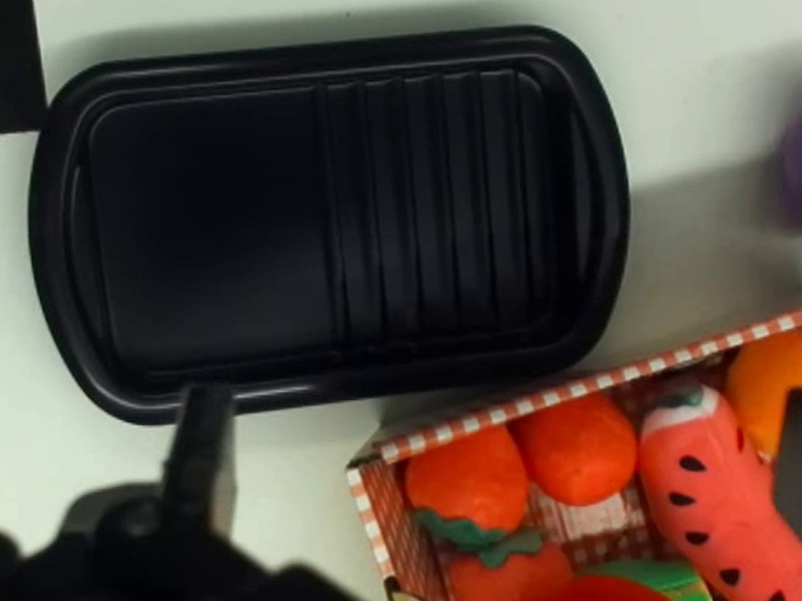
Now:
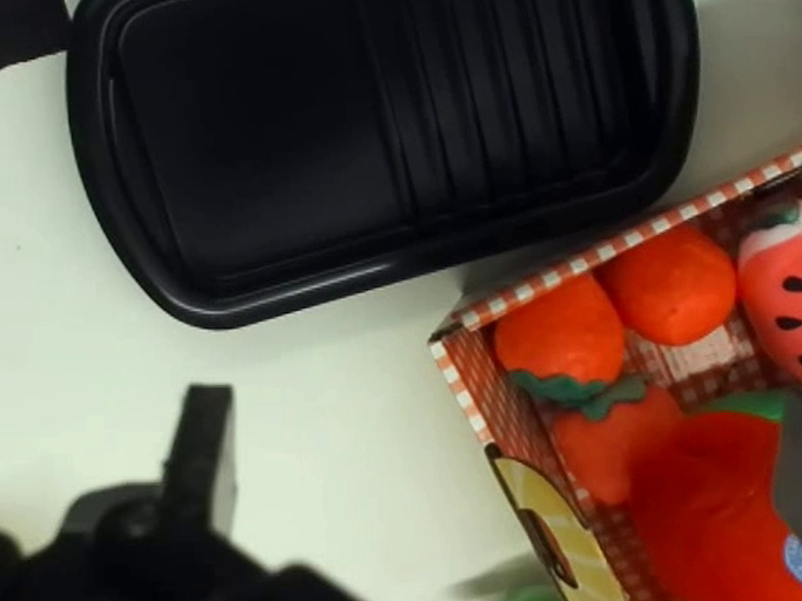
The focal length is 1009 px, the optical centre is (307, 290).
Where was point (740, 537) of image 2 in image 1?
out of view
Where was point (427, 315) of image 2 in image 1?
[340, 442]
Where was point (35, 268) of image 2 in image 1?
out of view
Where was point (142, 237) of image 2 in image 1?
[79, 322]
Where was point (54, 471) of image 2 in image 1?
out of view
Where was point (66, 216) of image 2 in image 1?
[6, 289]
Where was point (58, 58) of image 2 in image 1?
[29, 137]
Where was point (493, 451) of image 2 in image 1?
[391, 584]
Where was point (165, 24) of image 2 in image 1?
[138, 123]
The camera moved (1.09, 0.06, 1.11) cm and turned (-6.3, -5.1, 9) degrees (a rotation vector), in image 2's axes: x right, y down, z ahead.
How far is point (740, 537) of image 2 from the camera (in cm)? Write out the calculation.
Same point in image 1: out of view, so can't triangulate
Depth by eye ≈ 37.3 cm
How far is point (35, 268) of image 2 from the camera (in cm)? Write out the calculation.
Same point in image 1: out of view, so can't triangulate
Depth by eye ≈ 45.1 cm
